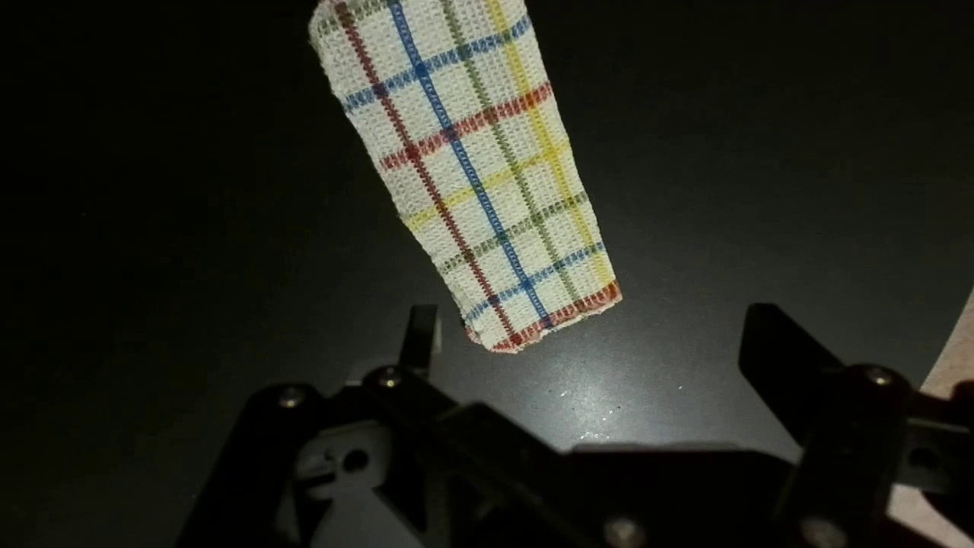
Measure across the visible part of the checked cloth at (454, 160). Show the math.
Physical size ≈ 12.6 cm
Endpoints: (388, 189), (558, 116)
Size in pixels = √((558 − 388)² + (189 − 116)²) = 185 px
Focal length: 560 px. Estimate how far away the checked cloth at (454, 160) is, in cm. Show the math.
Distance = focal length × physical size ÷ size in pixels = 560 × 12.6 ÷ 185 = 38.1 cm
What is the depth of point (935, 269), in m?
0.513
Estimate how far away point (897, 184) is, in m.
0.465
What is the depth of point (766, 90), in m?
0.408
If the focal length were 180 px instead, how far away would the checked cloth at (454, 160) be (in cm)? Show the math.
Distance = focal length × physical size ÷ size in pixels = 180 × 12.6 ÷ 185 = 12.3 cm
